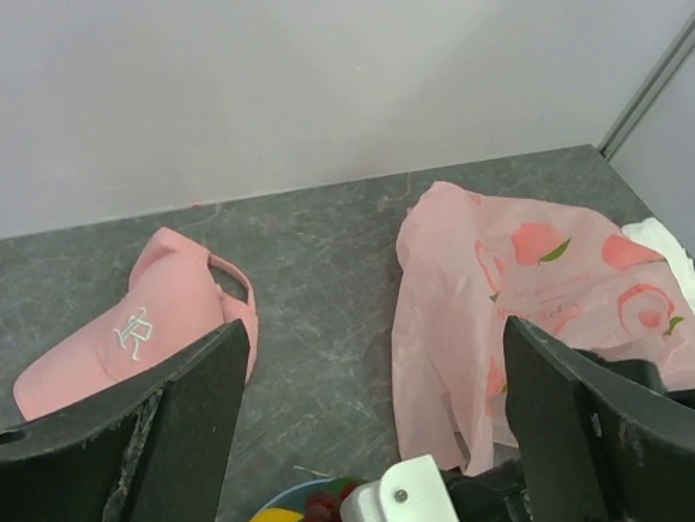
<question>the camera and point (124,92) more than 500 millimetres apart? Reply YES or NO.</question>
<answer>YES.</answer>
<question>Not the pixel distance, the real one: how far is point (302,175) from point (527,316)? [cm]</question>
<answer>37 centimetres.</answer>
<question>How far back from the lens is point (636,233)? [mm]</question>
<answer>834 millimetres.</answer>
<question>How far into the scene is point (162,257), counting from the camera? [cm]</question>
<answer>60 centimetres.</answer>
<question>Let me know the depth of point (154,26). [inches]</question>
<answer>22 inches.</answer>
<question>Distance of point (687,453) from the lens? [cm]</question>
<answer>6 centimetres.</answer>
